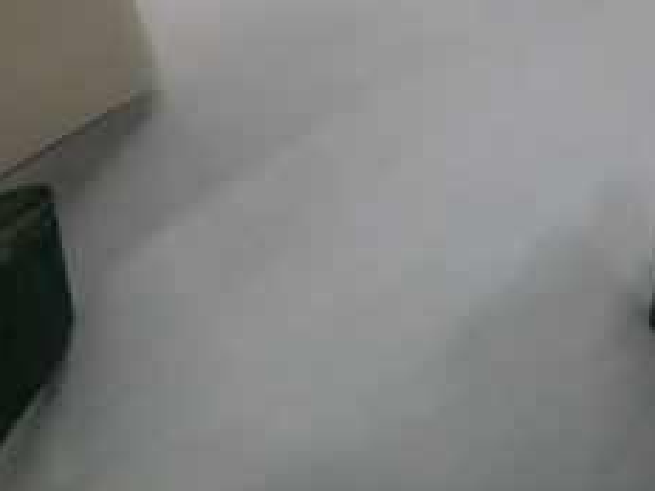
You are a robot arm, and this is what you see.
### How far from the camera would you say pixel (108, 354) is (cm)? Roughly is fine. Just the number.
8

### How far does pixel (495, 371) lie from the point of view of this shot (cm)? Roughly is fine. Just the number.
9

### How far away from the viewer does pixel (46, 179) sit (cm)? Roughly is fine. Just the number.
10

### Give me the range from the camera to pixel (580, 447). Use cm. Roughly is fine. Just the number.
9

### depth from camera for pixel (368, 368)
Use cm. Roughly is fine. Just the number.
9

